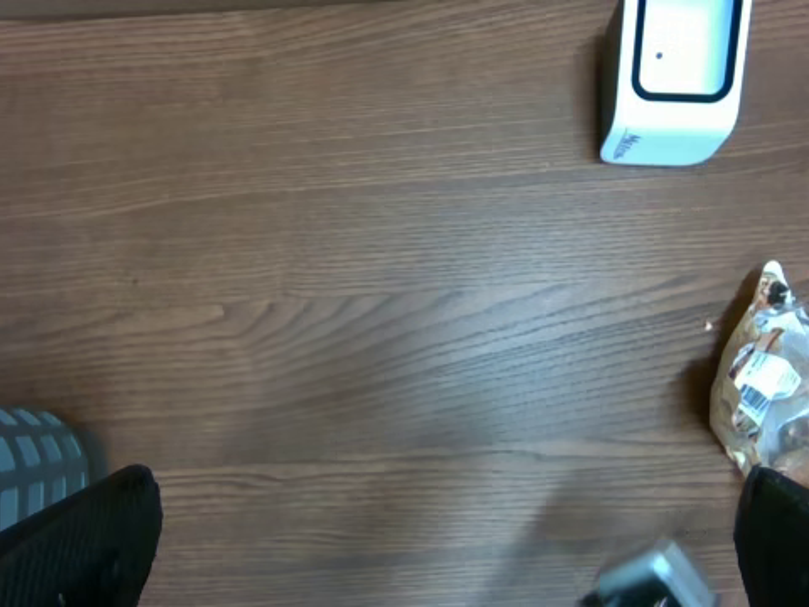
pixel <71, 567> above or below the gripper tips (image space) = below
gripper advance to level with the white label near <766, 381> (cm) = 25.2
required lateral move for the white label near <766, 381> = right
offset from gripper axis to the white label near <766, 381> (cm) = right by 23.0; down by 14.5
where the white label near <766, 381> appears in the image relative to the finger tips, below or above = above
